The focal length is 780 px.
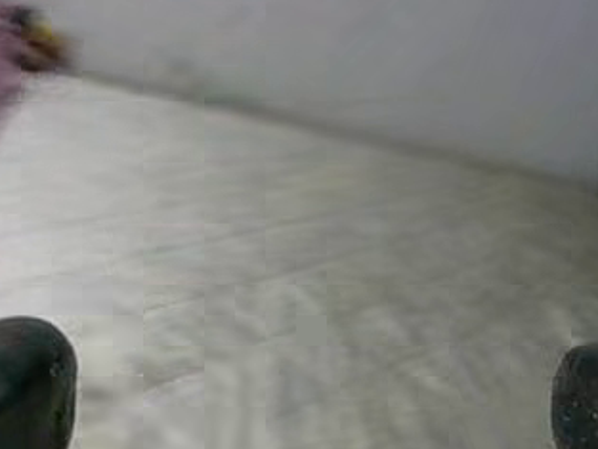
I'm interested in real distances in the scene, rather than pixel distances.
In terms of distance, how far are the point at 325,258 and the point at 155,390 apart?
0.36 metres

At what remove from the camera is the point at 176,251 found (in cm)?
90.3

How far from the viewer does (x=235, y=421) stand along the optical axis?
0.66 meters

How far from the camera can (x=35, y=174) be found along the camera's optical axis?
987mm

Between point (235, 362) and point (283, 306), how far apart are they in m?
0.13

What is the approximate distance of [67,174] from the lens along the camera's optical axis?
100.9 centimetres

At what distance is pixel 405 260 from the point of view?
1.04 metres

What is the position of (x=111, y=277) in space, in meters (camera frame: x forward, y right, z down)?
(0.817, -0.198, 0.057)

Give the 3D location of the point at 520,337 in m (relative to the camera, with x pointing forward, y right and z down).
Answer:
(0.929, 0.263, 0.135)

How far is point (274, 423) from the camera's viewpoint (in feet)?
2.19

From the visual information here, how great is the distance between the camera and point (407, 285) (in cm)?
97.2

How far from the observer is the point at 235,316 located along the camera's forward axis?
80.8 centimetres

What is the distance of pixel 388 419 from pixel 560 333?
349 millimetres

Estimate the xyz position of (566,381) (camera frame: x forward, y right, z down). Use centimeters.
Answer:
(10.2, 3.5, 2.1)

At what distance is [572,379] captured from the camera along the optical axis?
0.327ft

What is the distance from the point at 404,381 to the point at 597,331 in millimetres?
344

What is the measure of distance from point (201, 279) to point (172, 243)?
7.9cm
